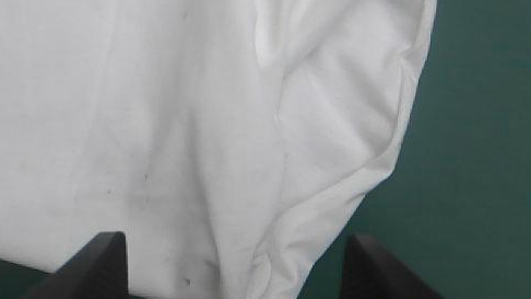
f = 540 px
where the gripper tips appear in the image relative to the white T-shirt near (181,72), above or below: below
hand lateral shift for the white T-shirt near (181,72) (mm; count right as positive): -25
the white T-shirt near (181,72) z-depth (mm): 266
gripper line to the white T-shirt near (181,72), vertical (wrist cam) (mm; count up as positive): 6
